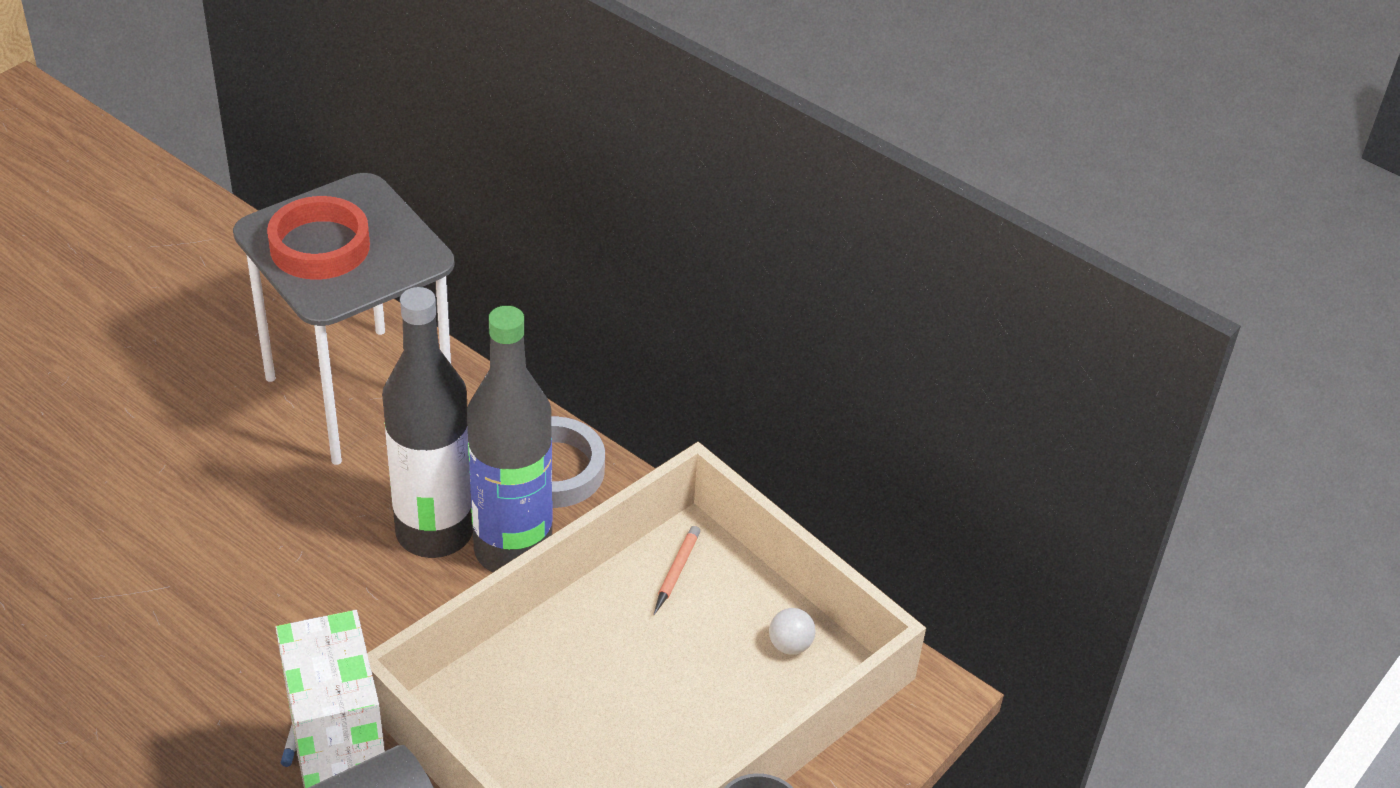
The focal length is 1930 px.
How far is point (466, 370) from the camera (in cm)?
203.7
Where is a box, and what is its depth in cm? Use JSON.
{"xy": [330, 695], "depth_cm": 152.2}
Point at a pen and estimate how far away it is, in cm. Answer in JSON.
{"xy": [677, 566], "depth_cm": 184.4}
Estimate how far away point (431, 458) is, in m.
1.756
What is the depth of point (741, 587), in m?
1.843
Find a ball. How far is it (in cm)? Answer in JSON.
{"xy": [792, 631], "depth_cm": 176.1}
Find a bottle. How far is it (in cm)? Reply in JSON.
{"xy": [509, 450], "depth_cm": 171.9}
